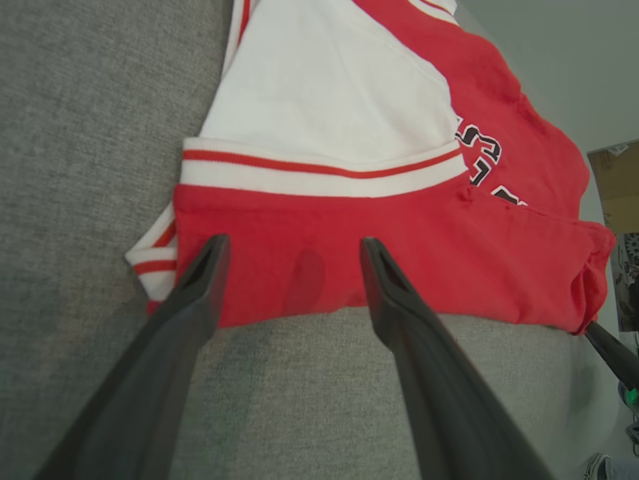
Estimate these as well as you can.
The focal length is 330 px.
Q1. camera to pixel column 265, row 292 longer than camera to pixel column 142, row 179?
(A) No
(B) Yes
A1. (B) Yes

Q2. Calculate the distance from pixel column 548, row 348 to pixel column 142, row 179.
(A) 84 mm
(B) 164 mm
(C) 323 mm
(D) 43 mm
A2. (C) 323 mm

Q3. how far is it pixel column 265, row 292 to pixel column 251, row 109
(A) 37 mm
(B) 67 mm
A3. (B) 67 mm

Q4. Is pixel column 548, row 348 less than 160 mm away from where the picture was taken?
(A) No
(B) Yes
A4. (A) No

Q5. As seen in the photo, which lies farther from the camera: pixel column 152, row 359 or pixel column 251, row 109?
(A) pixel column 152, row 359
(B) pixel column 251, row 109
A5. (B) pixel column 251, row 109

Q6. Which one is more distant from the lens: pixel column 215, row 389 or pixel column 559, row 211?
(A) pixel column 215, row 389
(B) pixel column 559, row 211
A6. (B) pixel column 559, row 211

